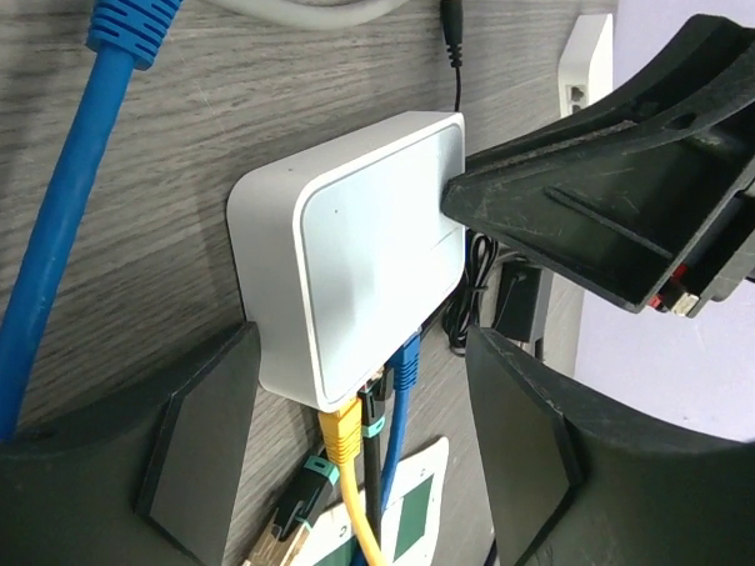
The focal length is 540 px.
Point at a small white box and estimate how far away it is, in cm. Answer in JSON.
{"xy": [349, 248], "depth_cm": 14.8}
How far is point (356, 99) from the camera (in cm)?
17.9
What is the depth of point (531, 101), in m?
0.339
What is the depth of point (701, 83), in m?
0.195
